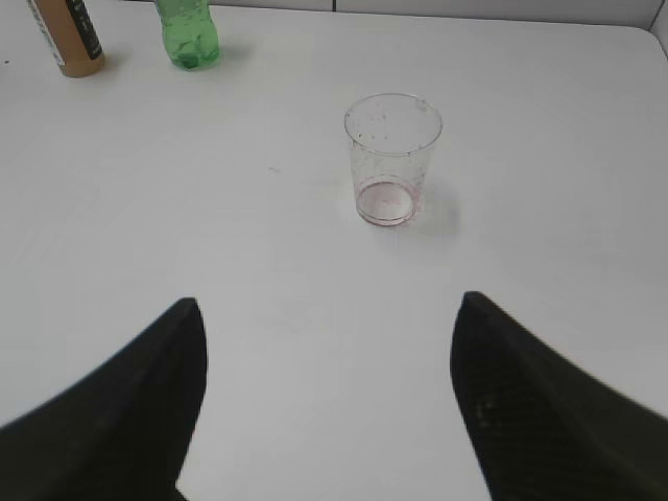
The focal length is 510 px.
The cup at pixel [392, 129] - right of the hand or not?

yes

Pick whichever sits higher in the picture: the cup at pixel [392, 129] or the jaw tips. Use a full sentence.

In the picture, the cup at pixel [392, 129] appears higher than the jaw tips.

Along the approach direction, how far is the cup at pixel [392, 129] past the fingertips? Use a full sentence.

For the fingertips to be even with the cup at pixel [392, 129], the arm must advance 313 millimeters.

